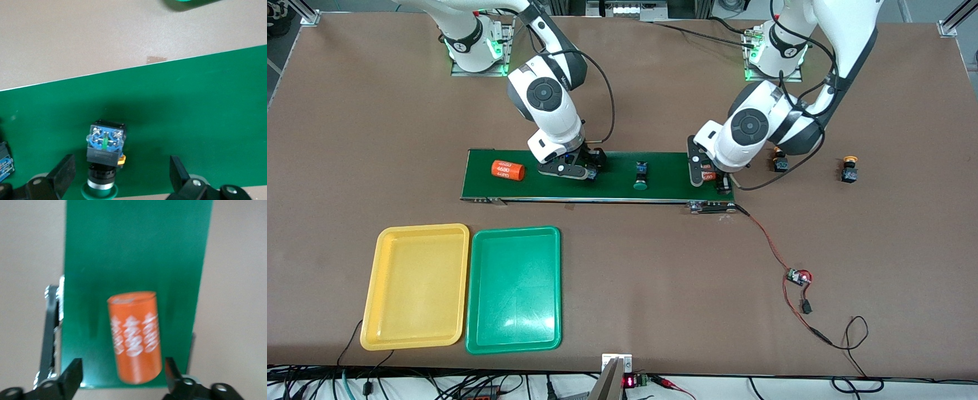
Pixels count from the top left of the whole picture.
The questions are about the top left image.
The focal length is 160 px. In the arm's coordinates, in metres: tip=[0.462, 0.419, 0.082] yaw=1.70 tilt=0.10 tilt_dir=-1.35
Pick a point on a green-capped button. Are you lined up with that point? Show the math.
Green-capped button: at (105, 144)
Going straight down, the gripper lands at: (126, 150)
Offset right in the image ≈ -0.017 m
Offset up in the image ≈ 0.019 m
Image right, in the arm's axes = (cos(yaw), sin(yaw)) = (cos(1.70), sin(1.70)) = (-0.129, 0.992)
Image up, in the arm's axes = (-sin(yaw), cos(yaw)) = (-0.992, -0.129)
Move = offset right * image right + offset up * image up = -0.017 * (-0.129, 0.992) + 0.019 * (-0.992, -0.129) = (-0.017, -0.019) m
New position = tip + move = (0.462, 0.419) + (-0.017, -0.019) = (0.445, 0.400) m
Distance to move = sqrt((-0.017)^2 + (-0.019)^2) = 0.025 m
Lined up (within 0.02 m)? 0.025 >= 0.02, so no
